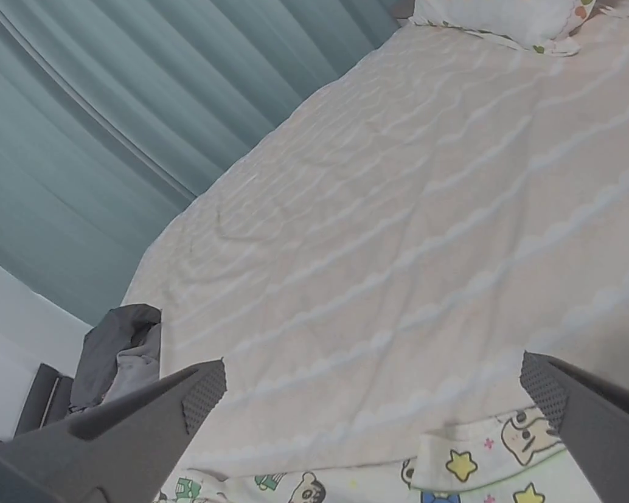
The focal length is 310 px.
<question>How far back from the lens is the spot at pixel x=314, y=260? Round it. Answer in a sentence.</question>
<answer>The distance from the camera to the spot at pixel x=314, y=260 is 19 in.</answer>
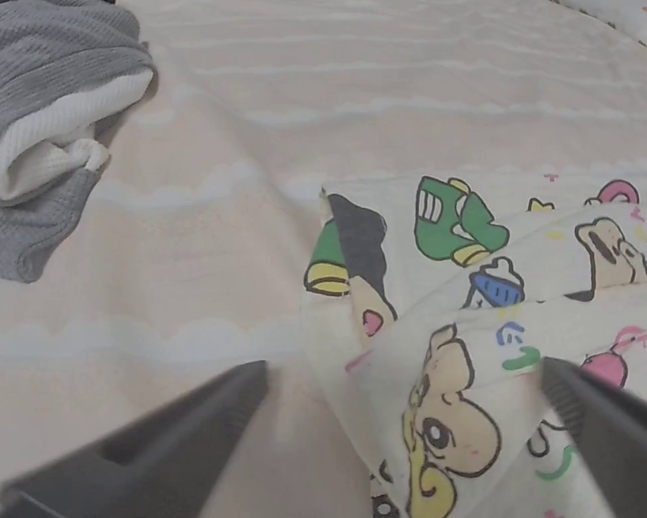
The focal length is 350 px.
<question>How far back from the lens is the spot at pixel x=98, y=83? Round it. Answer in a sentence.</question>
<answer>The distance from the camera to the spot at pixel x=98, y=83 is 7 in.</answer>
